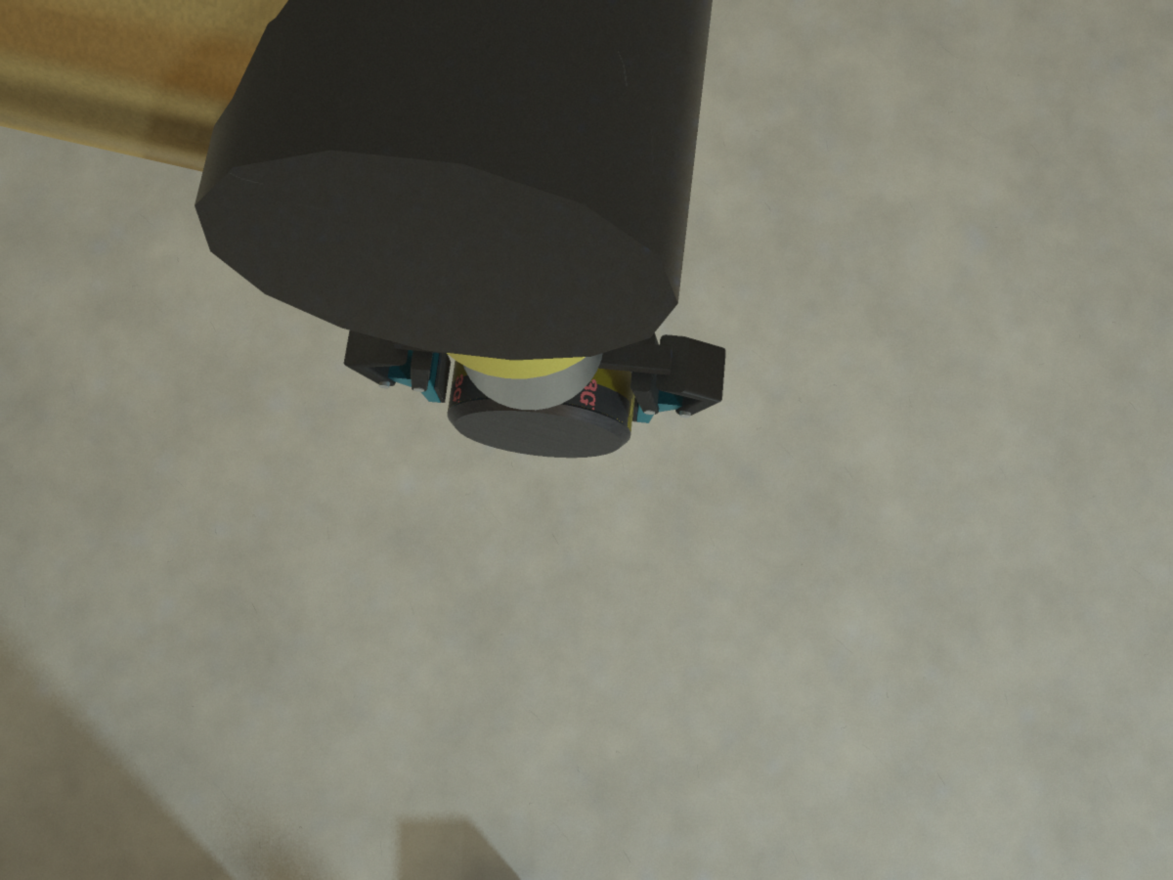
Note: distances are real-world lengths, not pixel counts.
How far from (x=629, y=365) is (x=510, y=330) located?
0.558 feet

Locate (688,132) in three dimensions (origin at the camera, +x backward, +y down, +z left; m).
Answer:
(-0.223, -0.065, -0.022)

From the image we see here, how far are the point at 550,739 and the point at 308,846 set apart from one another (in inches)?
6.96

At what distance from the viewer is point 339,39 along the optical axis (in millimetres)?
186

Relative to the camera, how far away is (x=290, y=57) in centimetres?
19.1

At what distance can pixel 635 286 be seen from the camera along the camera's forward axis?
0.217 metres

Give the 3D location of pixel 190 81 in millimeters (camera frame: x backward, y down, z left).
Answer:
(-202, -68, 76)

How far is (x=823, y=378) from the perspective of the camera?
2.610 ft

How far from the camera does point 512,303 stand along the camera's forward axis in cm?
23.5

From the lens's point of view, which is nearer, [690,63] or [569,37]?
[569,37]

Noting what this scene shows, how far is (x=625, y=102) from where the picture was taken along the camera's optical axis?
0.647 ft

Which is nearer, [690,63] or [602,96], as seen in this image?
[602,96]

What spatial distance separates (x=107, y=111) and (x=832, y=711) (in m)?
0.638

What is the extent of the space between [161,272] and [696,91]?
0.694 meters

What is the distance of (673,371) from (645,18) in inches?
8.95

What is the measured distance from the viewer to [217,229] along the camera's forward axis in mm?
216

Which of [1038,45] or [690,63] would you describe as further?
[1038,45]

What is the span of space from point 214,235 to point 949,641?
64.8 cm

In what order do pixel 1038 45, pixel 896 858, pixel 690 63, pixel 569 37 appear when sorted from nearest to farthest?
pixel 569 37, pixel 690 63, pixel 896 858, pixel 1038 45

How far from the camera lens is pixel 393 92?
0.181 m

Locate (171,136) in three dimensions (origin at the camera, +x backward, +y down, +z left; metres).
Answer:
(-0.215, -0.061, 0.084)

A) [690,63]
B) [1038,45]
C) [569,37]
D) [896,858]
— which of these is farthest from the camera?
[1038,45]

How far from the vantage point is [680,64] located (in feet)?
0.697
